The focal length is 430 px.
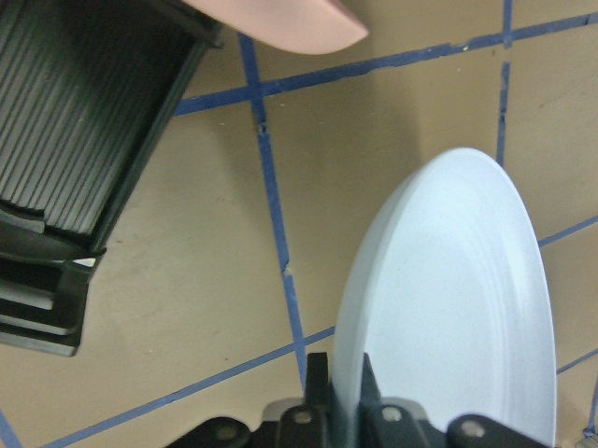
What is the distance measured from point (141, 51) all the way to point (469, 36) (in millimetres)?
289

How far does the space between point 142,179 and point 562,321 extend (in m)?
0.59

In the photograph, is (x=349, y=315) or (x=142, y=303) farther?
(x=142, y=303)

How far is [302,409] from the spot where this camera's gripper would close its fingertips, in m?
0.05

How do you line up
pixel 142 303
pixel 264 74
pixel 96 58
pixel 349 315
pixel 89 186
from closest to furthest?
pixel 349 315, pixel 96 58, pixel 89 186, pixel 264 74, pixel 142 303

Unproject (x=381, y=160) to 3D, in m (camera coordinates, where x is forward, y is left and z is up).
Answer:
(0.393, -0.073, 0.060)

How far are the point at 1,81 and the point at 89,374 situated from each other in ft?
0.77

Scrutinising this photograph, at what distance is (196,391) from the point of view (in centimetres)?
39.8

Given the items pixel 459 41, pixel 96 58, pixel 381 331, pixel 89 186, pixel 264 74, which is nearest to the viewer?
pixel 381 331

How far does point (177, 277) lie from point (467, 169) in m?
0.24

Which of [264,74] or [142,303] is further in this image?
[142,303]

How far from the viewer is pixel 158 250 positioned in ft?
1.11

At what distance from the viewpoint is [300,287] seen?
406 mm

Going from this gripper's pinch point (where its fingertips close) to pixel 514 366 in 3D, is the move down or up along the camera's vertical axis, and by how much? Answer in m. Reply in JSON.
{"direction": "down", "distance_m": 0.020}

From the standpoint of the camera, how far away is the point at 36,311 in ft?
0.78

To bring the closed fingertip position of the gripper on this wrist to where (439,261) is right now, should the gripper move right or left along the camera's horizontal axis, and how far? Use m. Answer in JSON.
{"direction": "right", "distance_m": 0.056}

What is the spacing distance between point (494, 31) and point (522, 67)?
54 mm

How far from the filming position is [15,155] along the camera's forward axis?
0.769 feet

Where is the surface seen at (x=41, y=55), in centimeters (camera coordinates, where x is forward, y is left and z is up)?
(22.4, 13.5, 8.9)

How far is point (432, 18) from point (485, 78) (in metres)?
0.09

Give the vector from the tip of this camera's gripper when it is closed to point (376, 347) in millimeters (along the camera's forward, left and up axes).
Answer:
(24, -19, 5)

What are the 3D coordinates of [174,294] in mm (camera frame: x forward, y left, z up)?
(356, 104, -57)

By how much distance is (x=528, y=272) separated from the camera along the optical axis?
0.24 meters

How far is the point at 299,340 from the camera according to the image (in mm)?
427

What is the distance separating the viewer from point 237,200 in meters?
0.35

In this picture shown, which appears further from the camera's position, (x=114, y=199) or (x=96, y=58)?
(x=114, y=199)

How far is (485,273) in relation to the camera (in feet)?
0.76
